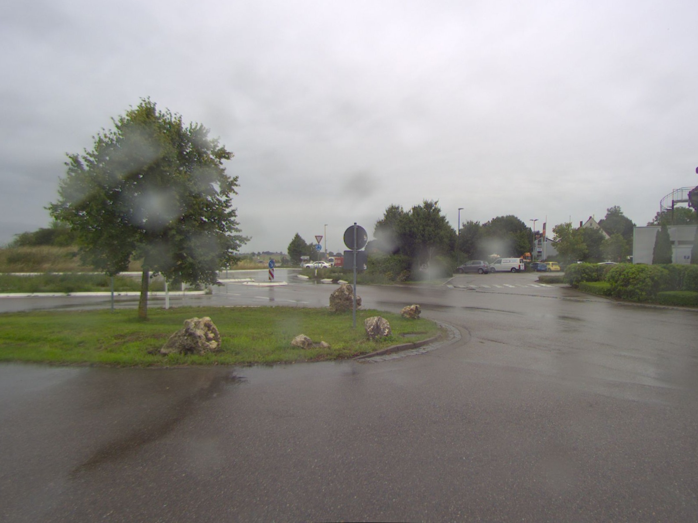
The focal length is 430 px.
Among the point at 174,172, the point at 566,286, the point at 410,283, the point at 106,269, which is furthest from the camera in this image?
the point at 410,283

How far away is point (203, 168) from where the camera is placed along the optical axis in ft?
38.9

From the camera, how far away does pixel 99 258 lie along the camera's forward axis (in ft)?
39.9

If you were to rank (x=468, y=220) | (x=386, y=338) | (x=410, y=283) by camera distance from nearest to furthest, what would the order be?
(x=386, y=338), (x=410, y=283), (x=468, y=220)

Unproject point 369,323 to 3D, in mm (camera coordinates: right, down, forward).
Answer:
(413, 1148, 8296)

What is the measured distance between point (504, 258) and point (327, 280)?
31828 millimetres

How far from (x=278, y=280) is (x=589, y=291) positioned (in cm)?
1969

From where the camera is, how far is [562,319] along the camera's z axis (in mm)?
11747

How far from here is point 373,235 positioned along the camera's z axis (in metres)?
40.8

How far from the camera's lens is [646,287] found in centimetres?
1903

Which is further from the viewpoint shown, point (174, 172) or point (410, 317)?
point (174, 172)

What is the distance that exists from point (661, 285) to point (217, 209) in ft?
69.1

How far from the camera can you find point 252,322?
11254mm

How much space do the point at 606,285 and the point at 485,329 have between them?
47.6ft

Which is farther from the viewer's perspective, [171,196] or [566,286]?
[566,286]

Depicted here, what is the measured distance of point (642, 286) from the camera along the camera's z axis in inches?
740

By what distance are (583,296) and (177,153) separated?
18.3 metres

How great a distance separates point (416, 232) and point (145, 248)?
24719mm

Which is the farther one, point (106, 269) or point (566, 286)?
point (566, 286)

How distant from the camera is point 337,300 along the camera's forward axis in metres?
14.1

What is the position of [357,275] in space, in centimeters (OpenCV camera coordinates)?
(69, 104, 3401)

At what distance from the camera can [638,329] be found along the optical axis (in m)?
10.0

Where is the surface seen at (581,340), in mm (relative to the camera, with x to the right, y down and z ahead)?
(4737, 1549, 8536)
